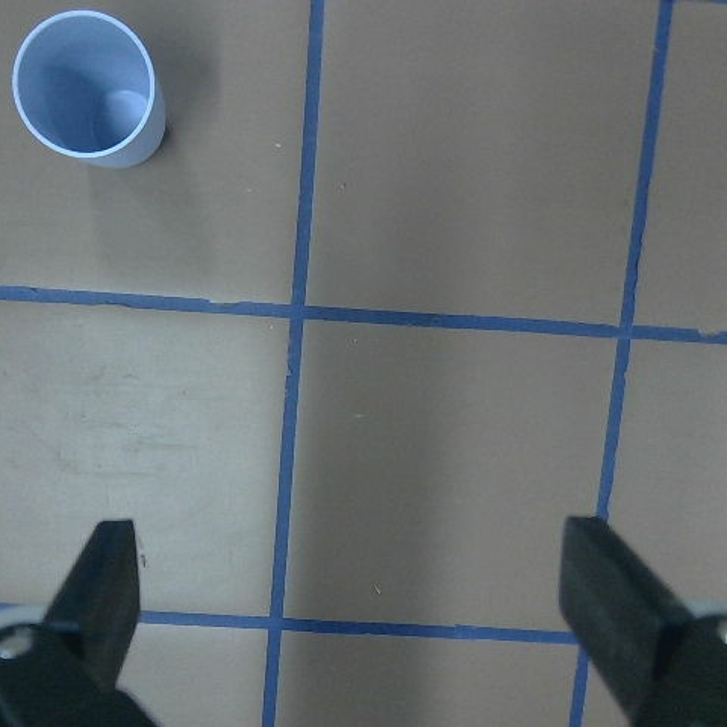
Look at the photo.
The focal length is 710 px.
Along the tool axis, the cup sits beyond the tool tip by 35.2 cm.
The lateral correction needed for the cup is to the left.
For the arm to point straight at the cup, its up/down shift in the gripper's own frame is 14.6 cm up.
